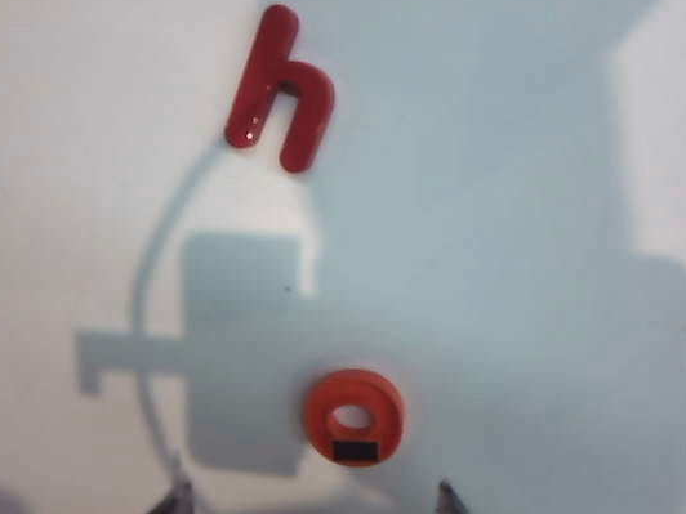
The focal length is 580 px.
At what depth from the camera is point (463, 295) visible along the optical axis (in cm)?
13.4

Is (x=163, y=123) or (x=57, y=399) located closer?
(x=163, y=123)

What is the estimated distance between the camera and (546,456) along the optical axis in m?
0.139

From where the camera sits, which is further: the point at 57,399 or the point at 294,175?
the point at 57,399

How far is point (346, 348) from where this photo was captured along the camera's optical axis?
14.2 centimetres

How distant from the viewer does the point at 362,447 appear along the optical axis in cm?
14.2

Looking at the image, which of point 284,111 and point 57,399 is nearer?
point 284,111

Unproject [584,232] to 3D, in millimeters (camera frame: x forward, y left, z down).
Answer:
(125, -52, -5)

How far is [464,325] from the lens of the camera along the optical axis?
5.32 inches

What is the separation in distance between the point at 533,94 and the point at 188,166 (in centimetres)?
7.8

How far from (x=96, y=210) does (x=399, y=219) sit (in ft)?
0.243

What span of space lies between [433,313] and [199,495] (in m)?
0.082

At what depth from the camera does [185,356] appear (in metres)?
0.151

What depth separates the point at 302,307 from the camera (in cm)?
14.2

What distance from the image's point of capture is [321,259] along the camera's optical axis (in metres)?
0.138

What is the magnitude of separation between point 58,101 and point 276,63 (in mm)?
55

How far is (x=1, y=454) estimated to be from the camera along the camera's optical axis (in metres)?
0.169

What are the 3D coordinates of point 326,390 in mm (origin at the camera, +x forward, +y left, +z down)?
(141, 4, 32)

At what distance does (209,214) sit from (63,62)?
0.048 meters

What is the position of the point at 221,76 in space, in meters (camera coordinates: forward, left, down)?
(0.133, 0.027, -0.040)

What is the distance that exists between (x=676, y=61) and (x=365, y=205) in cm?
6.9
